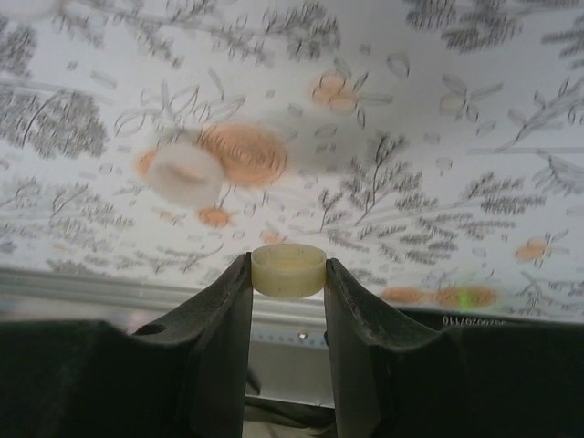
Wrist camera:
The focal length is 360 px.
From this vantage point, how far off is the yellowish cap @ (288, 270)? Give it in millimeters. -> Roughly 136 mm from the viewpoint.
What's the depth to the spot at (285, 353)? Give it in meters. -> Around 0.44 m.
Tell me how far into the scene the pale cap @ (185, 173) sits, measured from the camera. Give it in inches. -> That's 7 in.
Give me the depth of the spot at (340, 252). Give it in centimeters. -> Around 21 cm.
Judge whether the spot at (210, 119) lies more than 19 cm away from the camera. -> No.
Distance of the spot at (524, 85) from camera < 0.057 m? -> No.
